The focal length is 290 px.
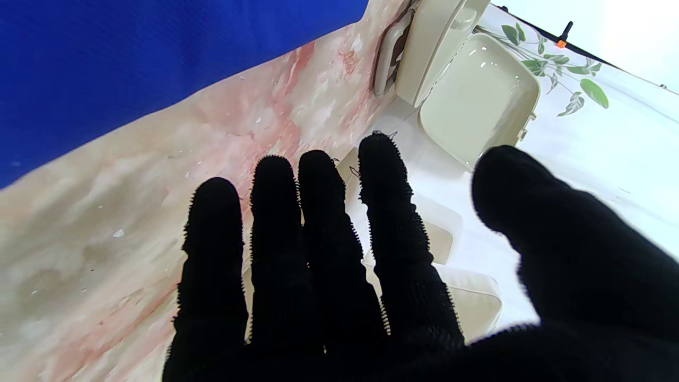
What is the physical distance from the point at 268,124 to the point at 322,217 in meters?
0.183

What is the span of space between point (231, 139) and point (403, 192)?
166 millimetres

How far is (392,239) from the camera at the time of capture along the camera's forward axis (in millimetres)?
100

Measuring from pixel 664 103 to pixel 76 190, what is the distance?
1.373 meters

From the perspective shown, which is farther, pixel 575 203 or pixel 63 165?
pixel 63 165

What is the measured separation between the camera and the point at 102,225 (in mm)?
166

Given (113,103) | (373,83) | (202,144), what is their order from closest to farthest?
(113,103), (202,144), (373,83)

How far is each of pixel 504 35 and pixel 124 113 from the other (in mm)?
1195

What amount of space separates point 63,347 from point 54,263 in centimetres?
9.0

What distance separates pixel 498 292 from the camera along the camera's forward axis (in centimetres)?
45.2

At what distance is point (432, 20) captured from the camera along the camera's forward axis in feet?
1.196

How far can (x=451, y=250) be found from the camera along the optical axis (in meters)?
0.493

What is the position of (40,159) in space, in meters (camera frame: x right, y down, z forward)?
(-0.089, -0.009, 0.084)

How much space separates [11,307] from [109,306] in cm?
7.4

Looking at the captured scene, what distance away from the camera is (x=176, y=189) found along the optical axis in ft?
0.670

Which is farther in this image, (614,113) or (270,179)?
(614,113)

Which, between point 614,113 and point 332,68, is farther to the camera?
point 614,113

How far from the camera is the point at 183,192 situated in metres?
0.213

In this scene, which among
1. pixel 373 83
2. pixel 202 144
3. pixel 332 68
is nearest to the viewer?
pixel 202 144

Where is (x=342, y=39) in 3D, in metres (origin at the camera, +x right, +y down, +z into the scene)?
(0.001, -0.151, 0.289)

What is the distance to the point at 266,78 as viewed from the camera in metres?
0.218

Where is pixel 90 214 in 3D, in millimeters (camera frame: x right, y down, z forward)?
(-136, 13, 156)

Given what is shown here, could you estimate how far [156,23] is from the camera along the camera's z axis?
0.316 ft
